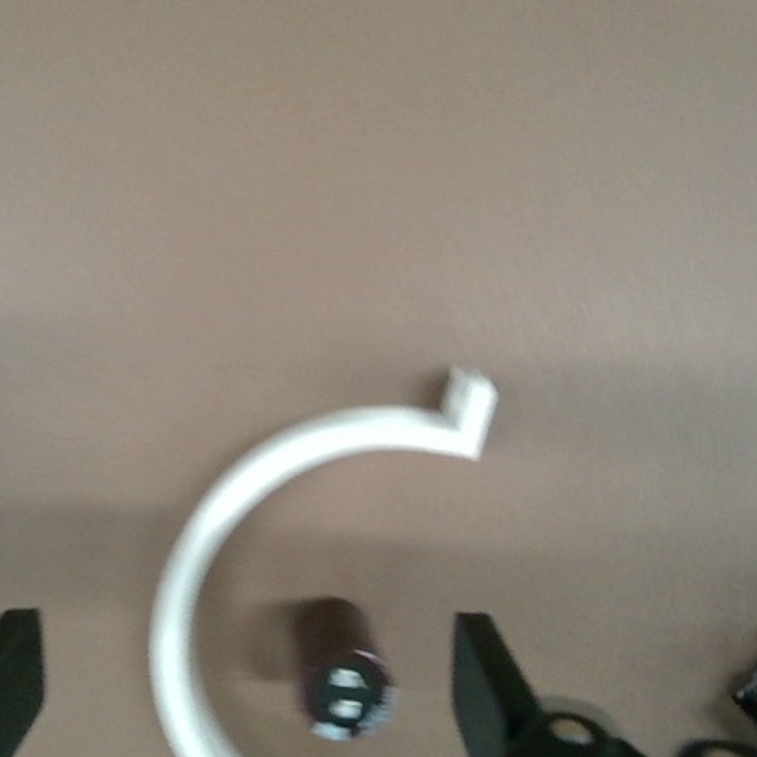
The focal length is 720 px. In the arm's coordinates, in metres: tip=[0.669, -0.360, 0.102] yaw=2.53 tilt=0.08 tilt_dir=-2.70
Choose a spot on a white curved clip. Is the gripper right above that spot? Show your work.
White curved clip: pixel (180, 583)
Going straight down, the gripper lands at: (253, 556)
Error right in the image ≈ -0.024 m
Error up in the image ≈ -0.004 m
Image right, in the arm's axes = (cos(yaw), sin(yaw)) = (cos(2.53), sin(2.53)) = (-0.819, 0.574)
Image up, in the arm's axes = (-sin(yaw), cos(yaw)) = (-0.574, -0.819)
Move = error right × image right + error up × image up = -0.024 × (-0.819, 0.574) + (-0.004) × (-0.574, -0.819) = (0.022, -0.011) m
Target = tip + move = (0.669, -0.360) + (0.022, -0.011) = (0.691, -0.371) m
Length of the move = √(0.022² + (-0.011)²) = 0.025 m
Lined up (within 0.02 m)? 0.025 ≥ 0.02, so no
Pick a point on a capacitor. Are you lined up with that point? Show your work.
Capacitor: pixel (343, 670)
Going straight down, the gripper lands at: (253, 556)
Error right in the image ≈ 0.027 m
Error up in the image ≈ -0.023 m
Image right, in the arm's axes = (cos(yaw), sin(yaw)) = (cos(2.53), sin(2.53)) = (-0.819, 0.574)
Image up, in the arm's axes = (-sin(yaw), cos(yaw)) = (-0.574, -0.819)
Move = error right × image right + error up × image up = 0.027 × (-0.819, 0.574) + (-0.023) × (-0.574, -0.819) = (-0.009, 0.034) m
Target = tip + move = (0.669, -0.360) + (-0.009, 0.034) = (0.660, -0.326) m
Length of the move = √((-0.009)² + 0.034²) = 0.035 m
Lined up (within 0.02 m)? 0.035 ≥ 0.02, so no
